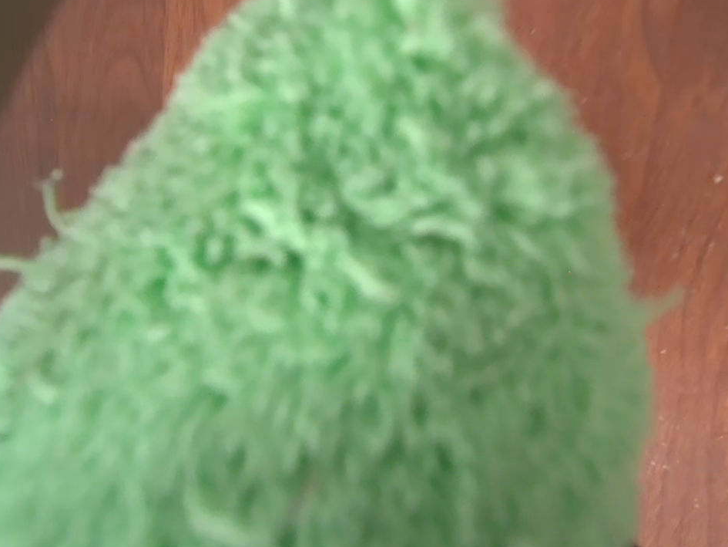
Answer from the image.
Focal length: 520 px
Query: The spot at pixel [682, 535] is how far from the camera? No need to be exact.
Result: 201 millimetres
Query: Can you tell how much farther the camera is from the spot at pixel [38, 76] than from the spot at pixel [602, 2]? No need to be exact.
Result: 101 millimetres
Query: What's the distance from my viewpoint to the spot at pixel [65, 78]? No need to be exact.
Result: 261 millimetres
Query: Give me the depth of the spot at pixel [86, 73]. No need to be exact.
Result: 255 millimetres
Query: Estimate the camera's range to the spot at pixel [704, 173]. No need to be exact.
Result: 169 millimetres
